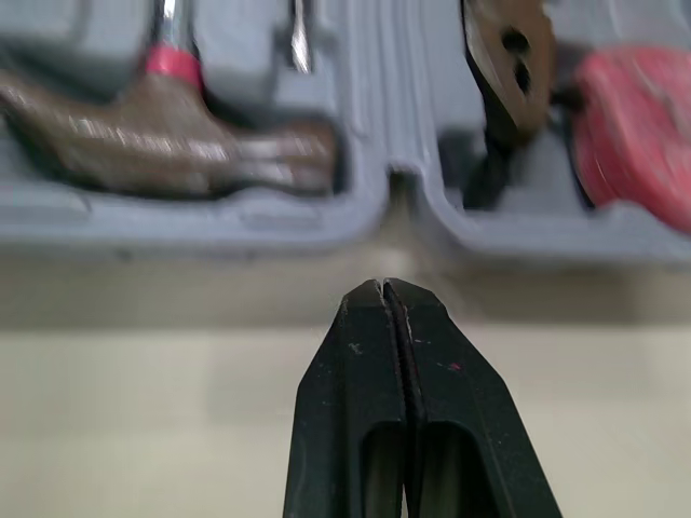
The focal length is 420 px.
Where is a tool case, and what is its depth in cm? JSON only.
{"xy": [392, 80], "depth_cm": 9.7}
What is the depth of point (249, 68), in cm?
9.3
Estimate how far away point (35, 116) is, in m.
0.081
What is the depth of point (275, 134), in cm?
9.2
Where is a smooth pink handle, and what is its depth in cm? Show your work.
Pixel: (166, 62)
Endpoints: (149, 56), (201, 73)
Span in the image = √((201 - 149)² + (73 - 56)²) = 55 px
Actual span ≈ 1.1 cm
Depth = focal length × actual span / span in the image = 420 × 1.1 / 55 = 8.4 cm
